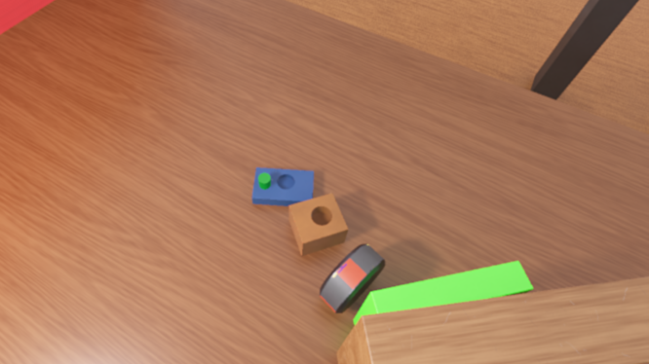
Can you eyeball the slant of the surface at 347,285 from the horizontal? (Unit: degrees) Approximately 31 deg
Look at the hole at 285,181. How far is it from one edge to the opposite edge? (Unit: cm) Approximately 2.6cm
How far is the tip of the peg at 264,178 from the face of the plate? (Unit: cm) Approximately 1.8cm
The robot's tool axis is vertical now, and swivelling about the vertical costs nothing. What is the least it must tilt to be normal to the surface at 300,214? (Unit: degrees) Approximately 0 deg
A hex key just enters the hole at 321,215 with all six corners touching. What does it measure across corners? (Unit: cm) Approximately 2.8cm
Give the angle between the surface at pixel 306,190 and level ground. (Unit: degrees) Approximately 0 deg
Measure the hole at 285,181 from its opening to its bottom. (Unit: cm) Approximately 0.8cm
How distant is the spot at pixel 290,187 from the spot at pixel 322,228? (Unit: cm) Approximately 9.6cm
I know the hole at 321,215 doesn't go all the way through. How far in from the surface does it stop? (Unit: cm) Approximately 1.9cm
